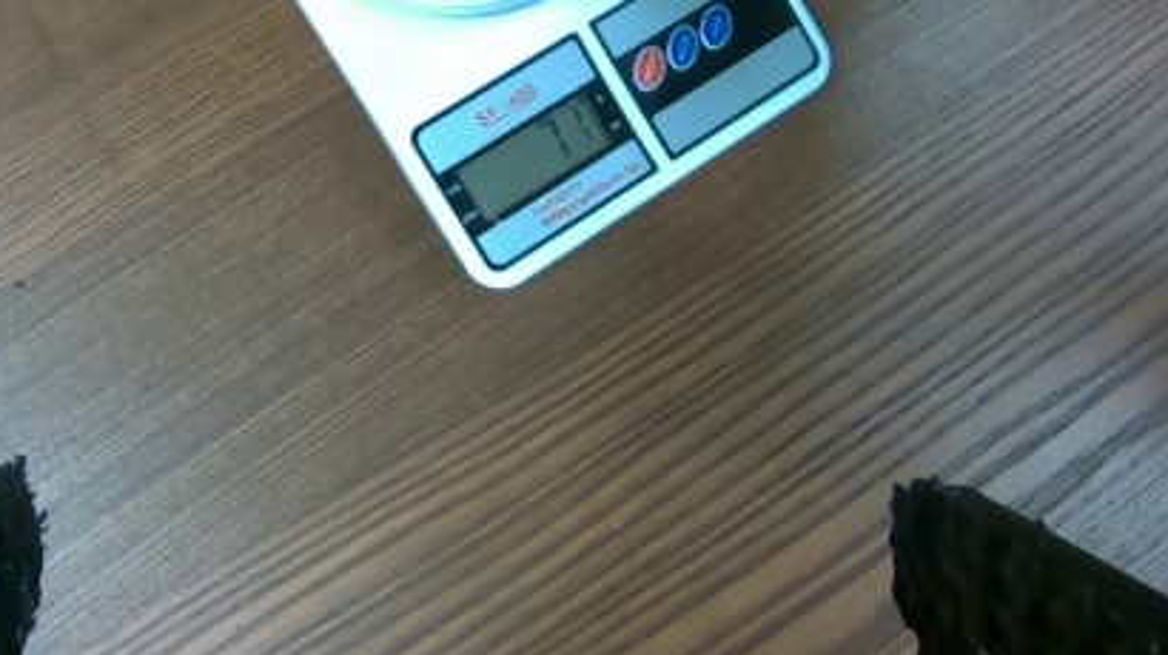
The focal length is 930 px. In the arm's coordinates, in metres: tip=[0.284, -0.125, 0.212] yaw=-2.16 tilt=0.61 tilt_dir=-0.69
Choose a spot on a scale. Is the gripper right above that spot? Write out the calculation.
Scale: at (559, 81)
Going straight down, the gripper lands at: (442, 393)
Gap right in the picture ≈ 0.038 m
Gap up in the picture ≈ 0.106 m
Picture right, in the arm's axes = (cos(yaw), sin(yaw)) = (cos(-2.16), sin(-2.16)) = (-0.556, -0.831)
Picture up, in the arm's axes = (-sin(yaw), cos(yaw)) = (0.831, -0.556)
Move = gap right × picture right + gap up × picture up = 0.038 × (-0.556, -0.831) + 0.106 × (0.831, -0.556) = (0.067, -0.091) m
New position = tip + move = (0.284, -0.125) + (0.067, -0.091) = (0.351, -0.216) m
Length of the move = √(0.067² + (-0.091)²) = 0.113 m
Lined up (within 0.02 m)? 0.113 ≥ 0.02, so no
